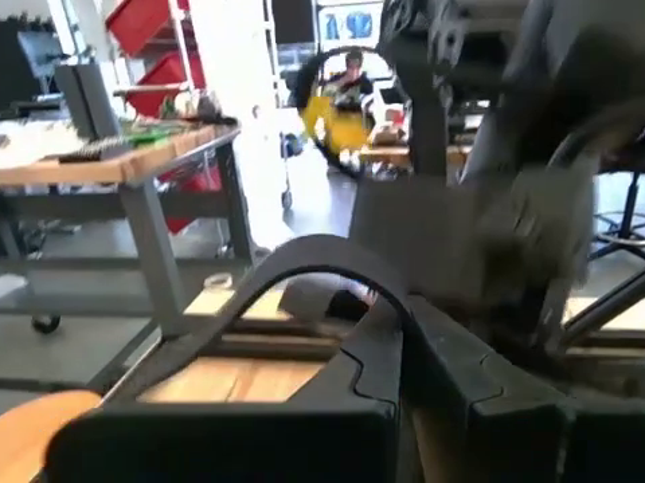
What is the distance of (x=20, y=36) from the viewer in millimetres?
3886

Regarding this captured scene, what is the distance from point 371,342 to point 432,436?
0.020m

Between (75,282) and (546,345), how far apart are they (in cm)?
208.1

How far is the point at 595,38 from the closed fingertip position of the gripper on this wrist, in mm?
91

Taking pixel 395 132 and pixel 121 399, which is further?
pixel 395 132

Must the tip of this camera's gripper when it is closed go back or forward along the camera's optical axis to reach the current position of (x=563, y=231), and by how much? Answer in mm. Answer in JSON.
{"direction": "forward", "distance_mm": 38}

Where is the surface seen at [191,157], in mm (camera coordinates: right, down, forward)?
(-395, -256, 1372)

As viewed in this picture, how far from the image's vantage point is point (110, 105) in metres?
1.265

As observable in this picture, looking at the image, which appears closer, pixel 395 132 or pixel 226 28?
pixel 395 132

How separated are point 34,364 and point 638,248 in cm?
302.5

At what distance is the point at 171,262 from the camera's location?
4.204 feet

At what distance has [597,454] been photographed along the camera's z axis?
33mm

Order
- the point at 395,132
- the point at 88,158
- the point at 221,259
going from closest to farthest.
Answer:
the point at 88,158 < the point at 221,259 < the point at 395,132

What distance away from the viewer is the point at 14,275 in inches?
79.84

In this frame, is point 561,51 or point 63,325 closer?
point 561,51

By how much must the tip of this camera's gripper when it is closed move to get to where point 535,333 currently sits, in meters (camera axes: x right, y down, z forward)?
(0.056, 0.013, 0.042)

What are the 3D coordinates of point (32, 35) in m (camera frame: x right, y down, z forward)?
(-2.446, -1.755, 3.940)

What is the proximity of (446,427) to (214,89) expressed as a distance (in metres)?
2.719

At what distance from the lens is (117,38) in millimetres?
2410

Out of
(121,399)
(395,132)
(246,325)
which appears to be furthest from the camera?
(395,132)

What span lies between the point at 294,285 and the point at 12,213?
93.32 inches

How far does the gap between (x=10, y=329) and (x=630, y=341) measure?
2.643 meters

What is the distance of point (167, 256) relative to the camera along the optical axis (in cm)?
126.3

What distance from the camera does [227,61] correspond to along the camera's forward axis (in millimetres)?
2700

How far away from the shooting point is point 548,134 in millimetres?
148

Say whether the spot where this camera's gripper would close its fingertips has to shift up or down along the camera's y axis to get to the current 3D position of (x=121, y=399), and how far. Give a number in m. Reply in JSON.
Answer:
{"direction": "down", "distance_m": 0.169}

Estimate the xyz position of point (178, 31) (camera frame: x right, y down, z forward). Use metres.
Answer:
(-0.752, -1.106, 2.367)
